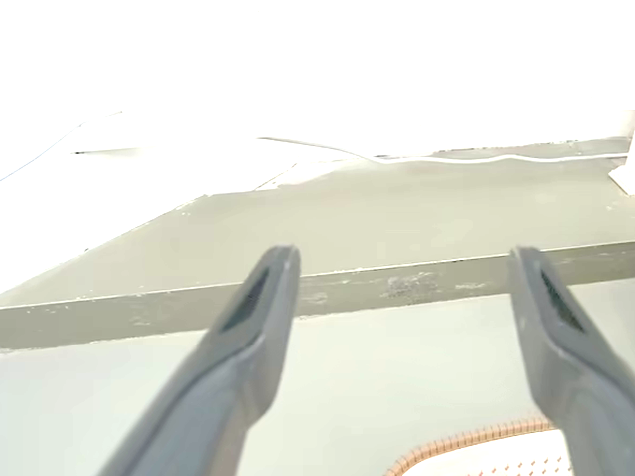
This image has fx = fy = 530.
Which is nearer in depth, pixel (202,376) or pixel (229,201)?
Pixel (202,376).
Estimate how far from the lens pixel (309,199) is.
Roughly 88.0 centimetres.
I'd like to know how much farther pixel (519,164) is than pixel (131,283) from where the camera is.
Roughly 16.9 centimetres.
